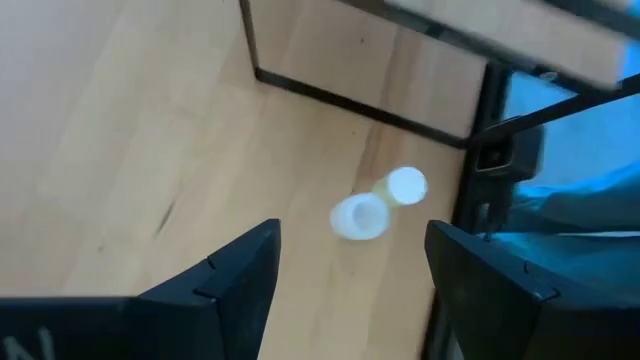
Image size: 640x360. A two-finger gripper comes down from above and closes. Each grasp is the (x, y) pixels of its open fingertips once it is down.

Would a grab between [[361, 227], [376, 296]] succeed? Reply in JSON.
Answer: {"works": false, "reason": "finger_hits_object"}

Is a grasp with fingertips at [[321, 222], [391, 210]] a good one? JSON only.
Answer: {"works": true}

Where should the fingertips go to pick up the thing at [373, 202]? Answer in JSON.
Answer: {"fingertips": [[346, 184], [368, 251]]}

